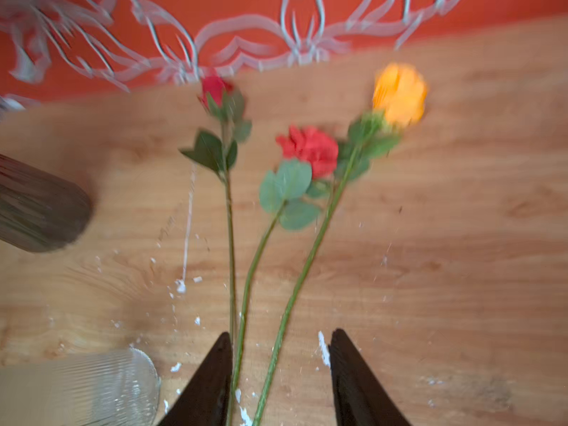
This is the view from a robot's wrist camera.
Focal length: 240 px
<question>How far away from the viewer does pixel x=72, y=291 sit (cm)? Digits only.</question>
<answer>31.1</answer>
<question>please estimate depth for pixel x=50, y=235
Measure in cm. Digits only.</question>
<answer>31.6</answer>
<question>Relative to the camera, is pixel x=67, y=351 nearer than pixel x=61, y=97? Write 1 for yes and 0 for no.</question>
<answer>1</answer>
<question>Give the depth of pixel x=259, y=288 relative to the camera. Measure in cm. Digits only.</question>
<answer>26.7</answer>
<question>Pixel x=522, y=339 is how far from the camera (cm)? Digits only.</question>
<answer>20.6</answer>
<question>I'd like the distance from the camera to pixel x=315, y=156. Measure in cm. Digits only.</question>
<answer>27.9</answer>
